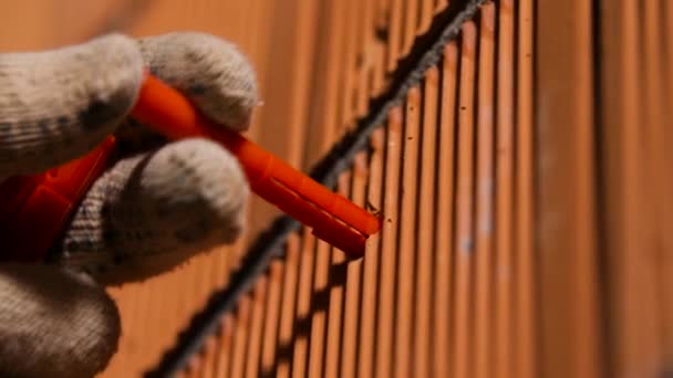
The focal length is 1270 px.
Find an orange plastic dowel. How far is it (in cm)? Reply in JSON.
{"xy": [260, 170], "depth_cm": 26.9}
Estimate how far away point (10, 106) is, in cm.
23.0
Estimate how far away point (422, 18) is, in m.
0.31
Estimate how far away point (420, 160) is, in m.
0.30
